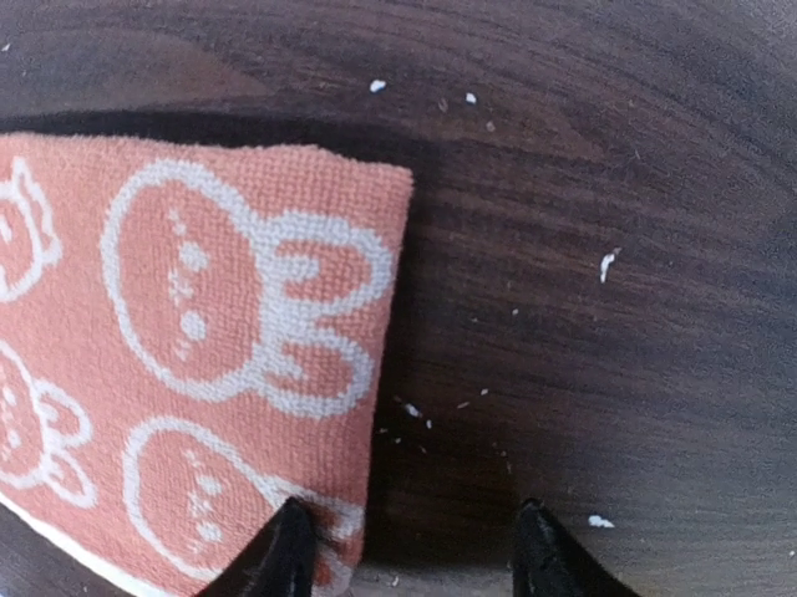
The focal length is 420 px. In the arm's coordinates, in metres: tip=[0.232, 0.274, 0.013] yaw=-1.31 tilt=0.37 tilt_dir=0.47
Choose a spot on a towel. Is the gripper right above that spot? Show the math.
Towel: pixel (194, 292)
Going straight down, the gripper lands at: (413, 510)
Gap right in the image ≈ -0.041 m
Gap up in the image ≈ 0.056 m
Image right, in the arm's axes = (cos(yaw), sin(yaw)) = (cos(-1.31), sin(-1.31)) = (0.258, -0.966)
Image up, in the arm's axes = (-sin(yaw), cos(yaw)) = (0.966, 0.258)
Move = gap right · image right + gap up · image up = -0.041 · (0.258, -0.966) + 0.056 · (0.966, 0.258) = (0.044, 0.054) m
Goal = tip + move = (0.232, 0.274) + (0.044, 0.054) = (0.276, 0.328) m
Length of the move = √(0.044² + 0.054²) = 0.070 m
Lined up (within 0.02 m)? 0.070 ≥ 0.02, so no
